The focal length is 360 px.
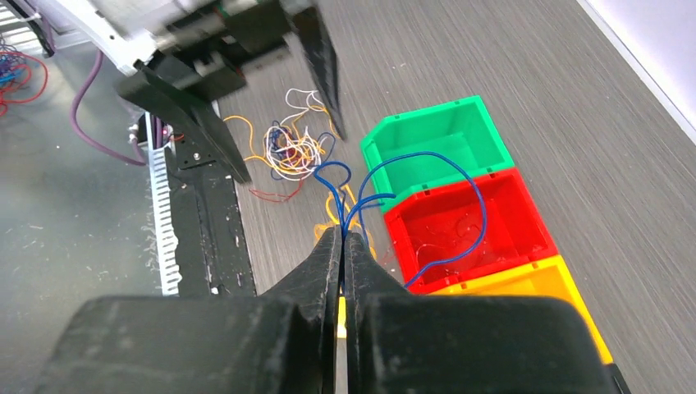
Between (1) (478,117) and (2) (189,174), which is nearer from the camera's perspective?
(1) (478,117)

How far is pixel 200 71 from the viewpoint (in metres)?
0.27

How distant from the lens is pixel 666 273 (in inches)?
18.78

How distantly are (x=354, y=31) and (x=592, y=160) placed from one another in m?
0.47

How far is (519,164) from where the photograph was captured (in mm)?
550

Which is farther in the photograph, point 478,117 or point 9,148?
point 9,148

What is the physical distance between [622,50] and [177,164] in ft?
2.61

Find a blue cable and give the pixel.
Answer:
[428, 153]

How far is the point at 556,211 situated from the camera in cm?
51.8

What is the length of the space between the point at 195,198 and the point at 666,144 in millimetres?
742

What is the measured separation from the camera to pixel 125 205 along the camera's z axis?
0.55 meters

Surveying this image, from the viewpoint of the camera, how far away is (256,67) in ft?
1.00

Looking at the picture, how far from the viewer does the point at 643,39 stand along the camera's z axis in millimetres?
610

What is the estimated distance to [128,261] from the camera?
517 mm

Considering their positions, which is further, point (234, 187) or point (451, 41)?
point (451, 41)

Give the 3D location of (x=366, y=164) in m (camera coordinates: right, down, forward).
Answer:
(0.025, -0.050, 0.529)

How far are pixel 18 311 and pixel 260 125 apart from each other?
17.18 inches

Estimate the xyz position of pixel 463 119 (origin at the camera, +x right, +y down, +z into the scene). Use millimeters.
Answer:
(172, -119, 536)
